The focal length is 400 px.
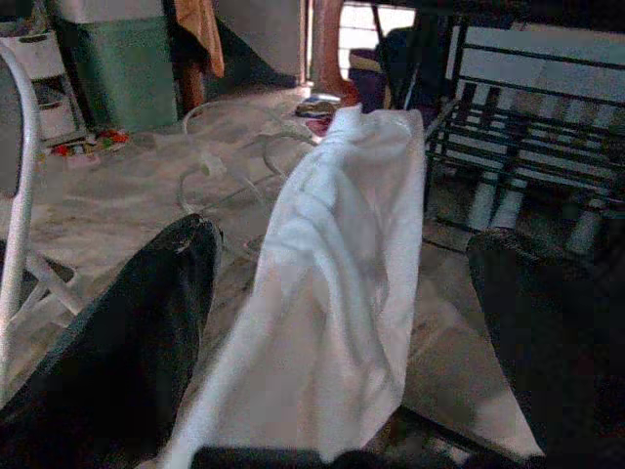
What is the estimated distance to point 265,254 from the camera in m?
0.132

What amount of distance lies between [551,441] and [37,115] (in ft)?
1.990

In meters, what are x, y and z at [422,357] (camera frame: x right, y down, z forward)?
(0.250, 0.288, 0.900)

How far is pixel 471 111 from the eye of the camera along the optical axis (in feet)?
4.223

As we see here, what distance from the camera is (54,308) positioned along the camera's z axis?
22.81 inches

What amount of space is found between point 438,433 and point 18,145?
821 mm

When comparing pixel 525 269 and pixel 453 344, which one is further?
pixel 453 344

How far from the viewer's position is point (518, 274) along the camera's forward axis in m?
0.078

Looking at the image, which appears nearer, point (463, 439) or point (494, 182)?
point (463, 439)

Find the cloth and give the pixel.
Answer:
[332, 284]

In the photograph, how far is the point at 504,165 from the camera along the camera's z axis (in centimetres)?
119.3

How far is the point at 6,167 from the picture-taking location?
463mm

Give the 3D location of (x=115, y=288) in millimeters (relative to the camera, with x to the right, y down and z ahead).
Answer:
(-34, 10, 67)

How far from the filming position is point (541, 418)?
0.073 m

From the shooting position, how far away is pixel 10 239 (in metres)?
0.489

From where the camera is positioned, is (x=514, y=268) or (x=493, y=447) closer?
(x=514, y=268)

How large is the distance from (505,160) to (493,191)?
0.320 ft
